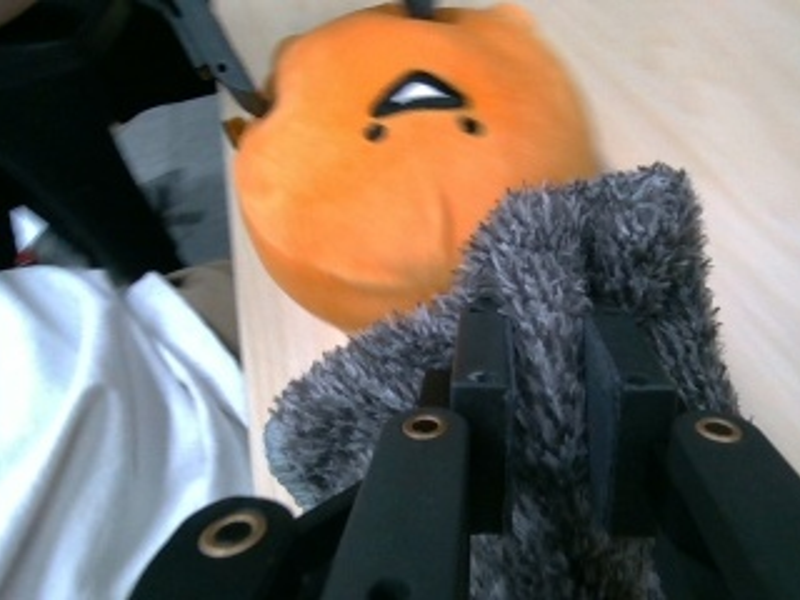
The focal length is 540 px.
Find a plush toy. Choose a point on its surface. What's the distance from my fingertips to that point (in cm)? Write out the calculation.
Where the fingertips would meet: at (527, 342), depth: about 11.2 cm
Plush toy: at (423, 118), depth: about 15.2 cm
Forward = object depth - fingertip depth = 15.2 - 11.2 = 4.0 cm
Right of the fingertips: about -2.6 cm
Down from the fingertips: about -6.0 cm
Distance = sqrt(forward^2 + right^2 + down^2) = sqrt(4.0^2 + (-2.6)^2 + (-6.0)^2) = 7.7 cm
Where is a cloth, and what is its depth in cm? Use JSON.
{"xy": [101, 406], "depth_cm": 27.5}
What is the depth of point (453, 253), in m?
0.15
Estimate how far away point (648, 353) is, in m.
0.08
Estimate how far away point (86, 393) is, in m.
0.27
